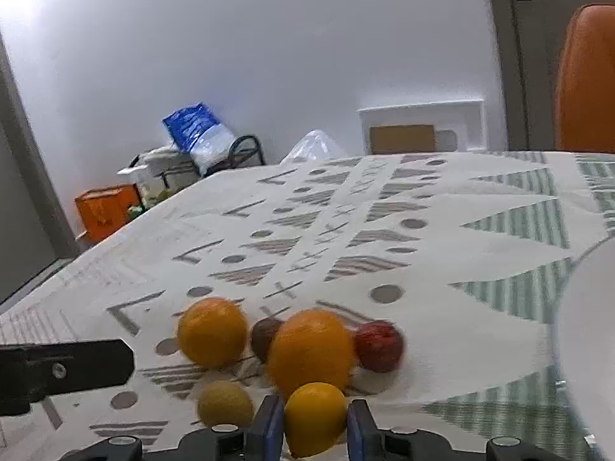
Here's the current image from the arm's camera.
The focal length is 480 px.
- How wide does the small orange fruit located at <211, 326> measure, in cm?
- 3.9cm
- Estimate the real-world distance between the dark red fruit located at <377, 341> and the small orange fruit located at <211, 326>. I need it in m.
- 0.087m
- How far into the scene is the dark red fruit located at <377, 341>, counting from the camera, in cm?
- 21.8cm
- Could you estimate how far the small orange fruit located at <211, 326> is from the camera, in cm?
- 24.4cm
